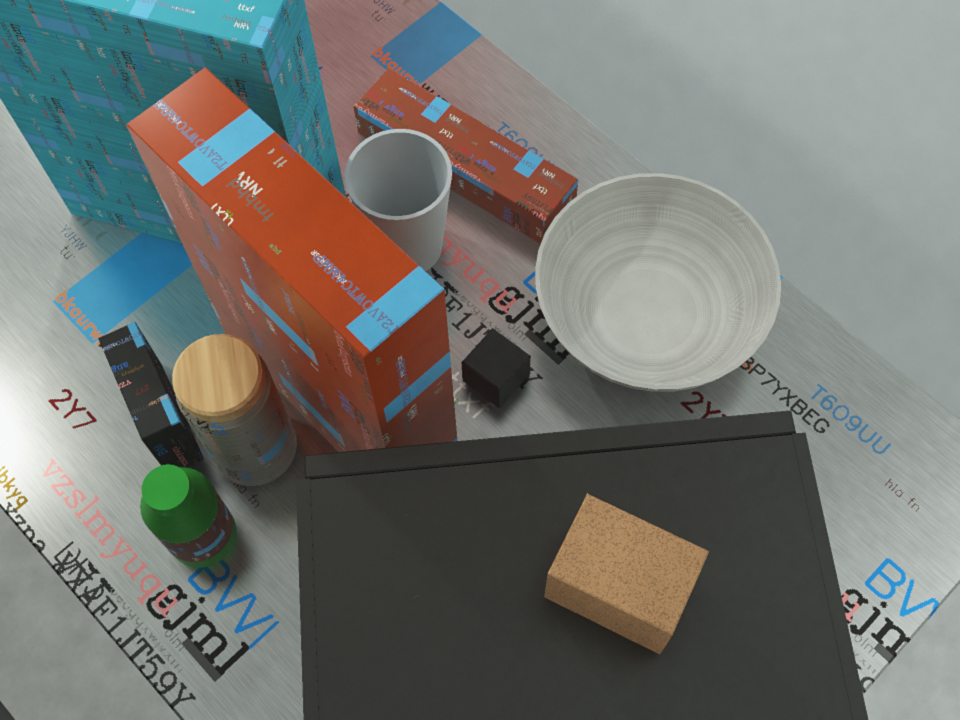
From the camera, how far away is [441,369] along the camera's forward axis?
70.5 centimetres

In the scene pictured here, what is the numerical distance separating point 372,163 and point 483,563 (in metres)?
0.358

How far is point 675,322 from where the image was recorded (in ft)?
3.000

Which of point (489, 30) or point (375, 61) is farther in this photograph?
point (489, 30)

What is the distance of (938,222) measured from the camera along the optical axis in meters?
1.211

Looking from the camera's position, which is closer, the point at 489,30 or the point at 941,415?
the point at 941,415

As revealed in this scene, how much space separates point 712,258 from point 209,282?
37.6 cm

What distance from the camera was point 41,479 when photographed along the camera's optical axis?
2.867ft

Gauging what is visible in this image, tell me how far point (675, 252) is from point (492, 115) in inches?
7.71

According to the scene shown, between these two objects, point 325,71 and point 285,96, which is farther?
point 325,71

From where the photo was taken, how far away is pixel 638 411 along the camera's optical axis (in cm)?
88.9

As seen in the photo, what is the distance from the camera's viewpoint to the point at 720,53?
1.291 meters

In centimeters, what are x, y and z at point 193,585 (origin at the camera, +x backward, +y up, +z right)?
(-84.0, -15.7, -19.9)

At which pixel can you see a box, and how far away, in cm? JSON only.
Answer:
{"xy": [472, 154], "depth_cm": 93.9}

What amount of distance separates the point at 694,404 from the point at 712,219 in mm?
142

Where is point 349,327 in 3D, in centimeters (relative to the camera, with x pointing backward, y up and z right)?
(-61.5, 1.7, -6.6)

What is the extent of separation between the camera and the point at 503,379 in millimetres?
862

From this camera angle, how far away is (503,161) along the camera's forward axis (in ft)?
3.072
